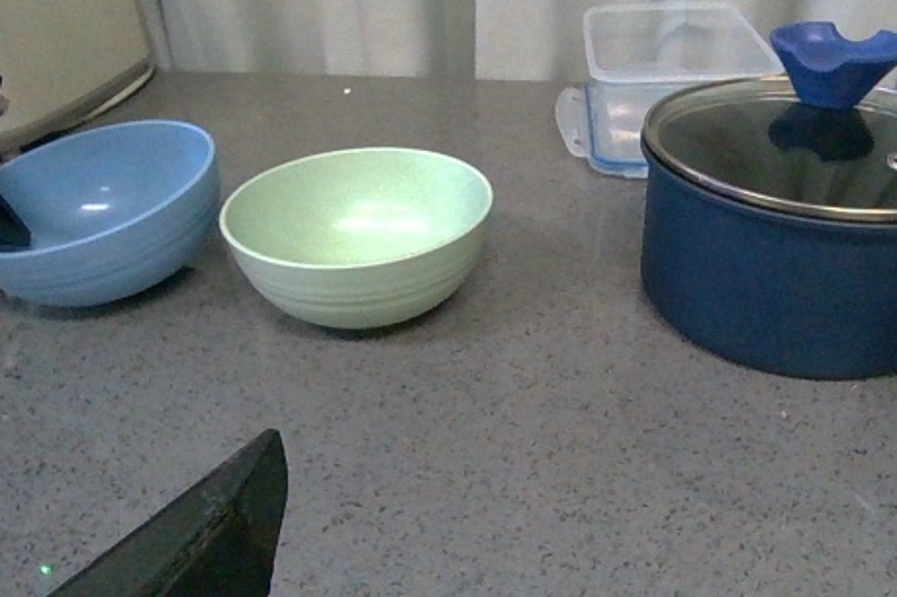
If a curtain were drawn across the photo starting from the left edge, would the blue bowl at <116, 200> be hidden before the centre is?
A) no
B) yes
B) yes
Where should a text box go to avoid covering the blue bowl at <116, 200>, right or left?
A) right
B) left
A) right
